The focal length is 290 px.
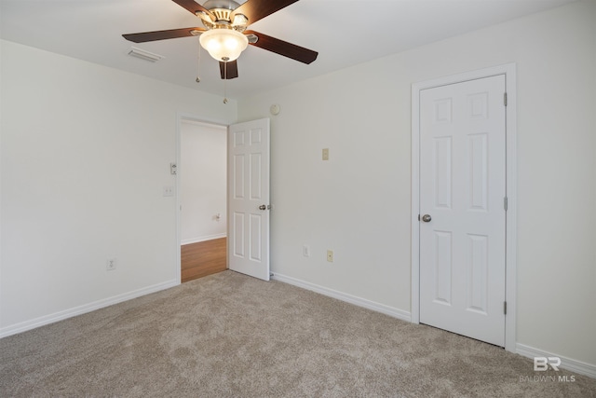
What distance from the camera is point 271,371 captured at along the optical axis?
187 centimetres

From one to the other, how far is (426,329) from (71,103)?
147 inches

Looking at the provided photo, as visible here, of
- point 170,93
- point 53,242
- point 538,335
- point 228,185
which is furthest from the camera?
point 228,185

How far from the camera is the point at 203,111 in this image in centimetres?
364

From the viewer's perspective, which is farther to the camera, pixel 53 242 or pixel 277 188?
pixel 277 188

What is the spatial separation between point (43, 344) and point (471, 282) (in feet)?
11.0

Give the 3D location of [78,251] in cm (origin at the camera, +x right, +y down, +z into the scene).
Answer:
(-207, 49, 270)

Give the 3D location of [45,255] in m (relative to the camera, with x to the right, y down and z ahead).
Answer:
(-2.22, 0.50, 2.51)

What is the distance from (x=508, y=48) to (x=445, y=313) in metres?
2.06

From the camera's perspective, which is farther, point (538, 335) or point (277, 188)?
point (277, 188)

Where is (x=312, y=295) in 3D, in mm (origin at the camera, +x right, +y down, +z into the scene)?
(158, 1053, 3143)

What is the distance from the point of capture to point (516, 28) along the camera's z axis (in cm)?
201

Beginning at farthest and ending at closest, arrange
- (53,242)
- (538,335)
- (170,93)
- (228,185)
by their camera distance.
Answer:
(228,185)
(170,93)
(53,242)
(538,335)

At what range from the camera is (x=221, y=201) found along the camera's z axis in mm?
6316

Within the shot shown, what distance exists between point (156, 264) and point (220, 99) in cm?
222

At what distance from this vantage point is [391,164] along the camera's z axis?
103 inches

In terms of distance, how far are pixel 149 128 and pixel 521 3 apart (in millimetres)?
3375

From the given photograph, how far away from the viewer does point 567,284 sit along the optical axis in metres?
1.89

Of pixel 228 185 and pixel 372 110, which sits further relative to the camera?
pixel 228 185

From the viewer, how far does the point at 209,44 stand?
5.16 ft

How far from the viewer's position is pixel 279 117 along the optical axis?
11.5ft

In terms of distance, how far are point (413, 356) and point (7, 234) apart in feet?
10.8

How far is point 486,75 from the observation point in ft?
6.97
